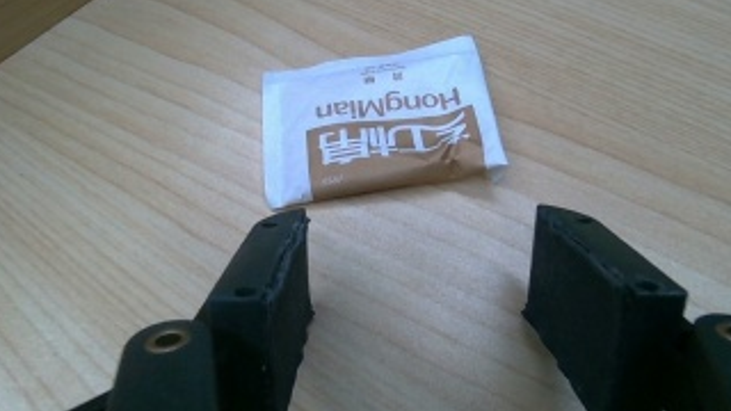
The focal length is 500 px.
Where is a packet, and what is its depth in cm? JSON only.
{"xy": [380, 122], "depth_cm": 12.8}
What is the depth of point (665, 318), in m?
0.065
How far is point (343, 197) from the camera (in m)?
0.125
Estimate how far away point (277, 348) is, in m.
0.068
